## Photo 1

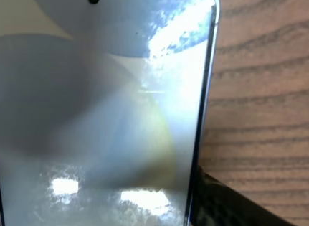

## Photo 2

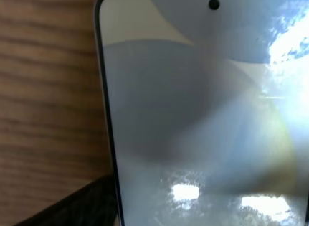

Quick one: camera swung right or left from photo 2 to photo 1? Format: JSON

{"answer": "right"}

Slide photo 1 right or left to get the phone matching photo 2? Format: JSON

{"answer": "right"}

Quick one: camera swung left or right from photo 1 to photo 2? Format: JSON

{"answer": "left"}

